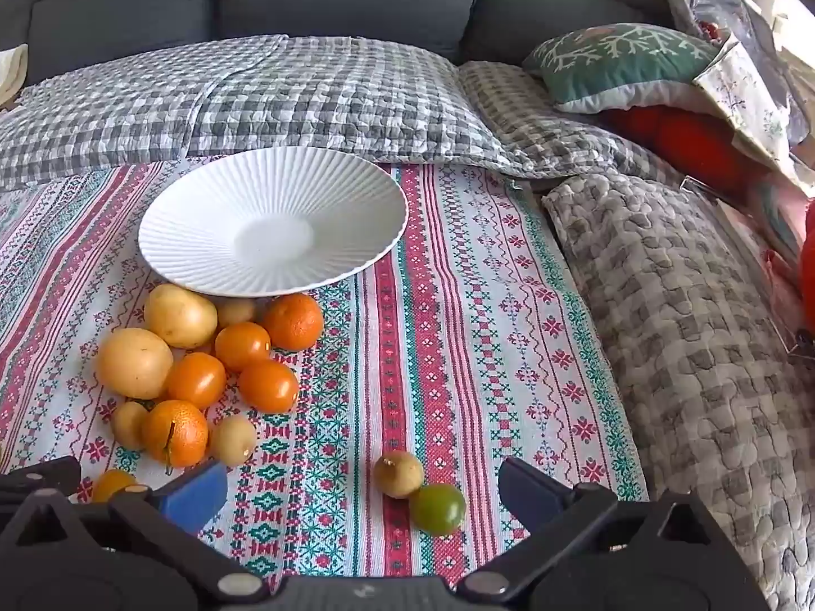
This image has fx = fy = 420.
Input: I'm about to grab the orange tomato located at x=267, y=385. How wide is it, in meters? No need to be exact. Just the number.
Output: 0.04
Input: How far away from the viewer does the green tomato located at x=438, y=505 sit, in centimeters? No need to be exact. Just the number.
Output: 20
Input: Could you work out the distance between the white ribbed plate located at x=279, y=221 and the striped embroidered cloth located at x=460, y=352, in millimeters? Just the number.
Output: 195
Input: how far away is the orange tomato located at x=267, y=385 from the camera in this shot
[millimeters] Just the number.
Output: 234
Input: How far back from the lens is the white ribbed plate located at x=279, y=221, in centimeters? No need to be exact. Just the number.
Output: 35
